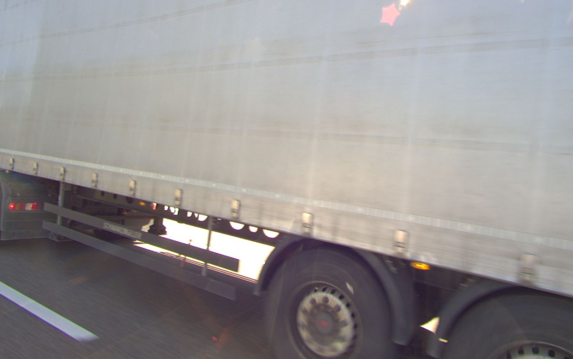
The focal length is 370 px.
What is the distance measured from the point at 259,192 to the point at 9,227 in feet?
14.0

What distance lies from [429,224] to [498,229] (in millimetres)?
338

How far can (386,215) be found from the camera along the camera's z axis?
2.15 meters

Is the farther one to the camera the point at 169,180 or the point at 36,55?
the point at 36,55

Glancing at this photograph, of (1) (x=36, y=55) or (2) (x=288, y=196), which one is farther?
(1) (x=36, y=55)

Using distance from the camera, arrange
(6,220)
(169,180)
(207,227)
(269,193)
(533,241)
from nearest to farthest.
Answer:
1. (533,241)
2. (269,193)
3. (169,180)
4. (207,227)
5. (6,220)

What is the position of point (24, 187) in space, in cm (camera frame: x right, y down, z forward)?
(-343, 11, 493)

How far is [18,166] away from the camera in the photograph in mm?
4980

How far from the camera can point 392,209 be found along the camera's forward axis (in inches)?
84.4

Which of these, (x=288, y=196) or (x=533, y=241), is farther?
(x=288, y=196)

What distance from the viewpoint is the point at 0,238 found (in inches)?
249

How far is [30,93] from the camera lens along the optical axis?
4.99 meters

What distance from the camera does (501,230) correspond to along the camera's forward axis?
187cm

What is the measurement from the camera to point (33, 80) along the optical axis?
16.1ft

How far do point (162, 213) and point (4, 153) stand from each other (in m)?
2.86

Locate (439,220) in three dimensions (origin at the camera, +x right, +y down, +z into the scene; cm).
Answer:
(86, 22, 204)

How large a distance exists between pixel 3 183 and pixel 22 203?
139cm

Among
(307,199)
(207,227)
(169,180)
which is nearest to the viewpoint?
(307,199)

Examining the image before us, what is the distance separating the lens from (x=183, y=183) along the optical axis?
10.7ft

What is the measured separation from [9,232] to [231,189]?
3.99 meters

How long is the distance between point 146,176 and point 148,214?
102 cm

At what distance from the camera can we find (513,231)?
1829mm

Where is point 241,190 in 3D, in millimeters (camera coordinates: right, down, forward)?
(-351, 81, 2886)
